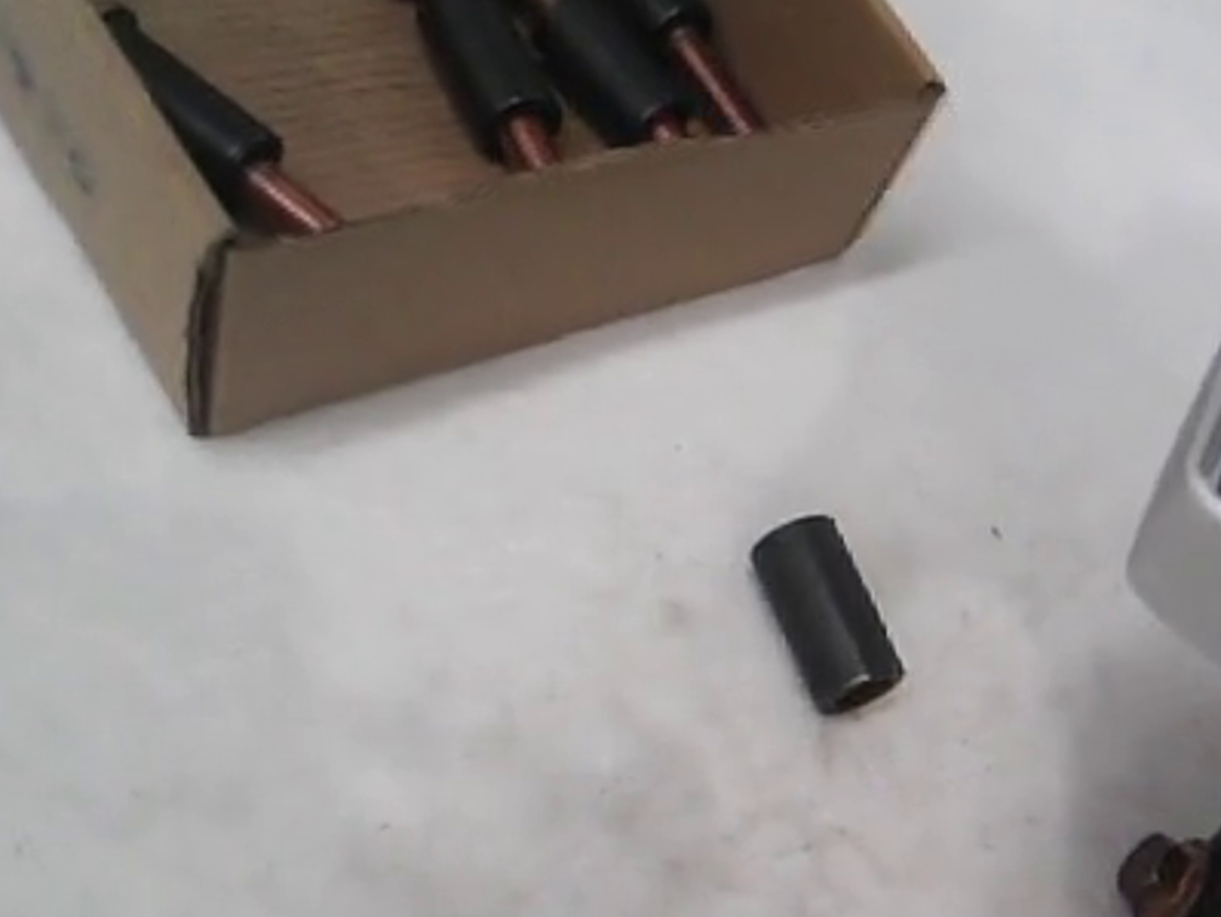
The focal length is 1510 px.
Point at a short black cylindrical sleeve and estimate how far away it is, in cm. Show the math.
Location: (829, 621)
Endpoints: (785, 526), (865, 702)
Size in pixels = √((865 − 785)² + (702 − 526)²) = 193 px
Actual size ≈ 3.7 cm
Depth = focal length × actual size ÷ size in pixels = 1510 × 3.7 ÷ 193 = 28.9 cm
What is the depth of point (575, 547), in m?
0.279
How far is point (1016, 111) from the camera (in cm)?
40.2
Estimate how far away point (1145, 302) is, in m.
0.385
